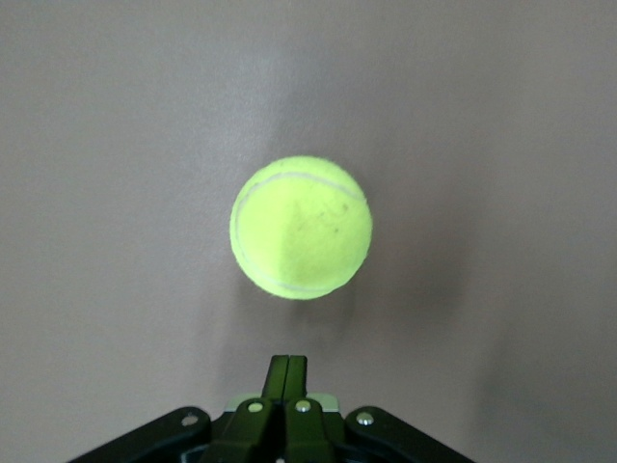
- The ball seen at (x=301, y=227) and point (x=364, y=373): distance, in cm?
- about 10.0cm
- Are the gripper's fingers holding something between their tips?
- No, nothing is held.
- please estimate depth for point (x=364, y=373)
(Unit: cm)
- about 20.9cm
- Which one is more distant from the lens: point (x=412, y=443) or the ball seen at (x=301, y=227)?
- the ball seen at (x=301, y=227)
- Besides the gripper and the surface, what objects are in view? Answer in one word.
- Ball
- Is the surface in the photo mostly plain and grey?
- Yes, the surface is a mostly plain grey.
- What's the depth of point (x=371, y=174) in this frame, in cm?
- about 19.7cm
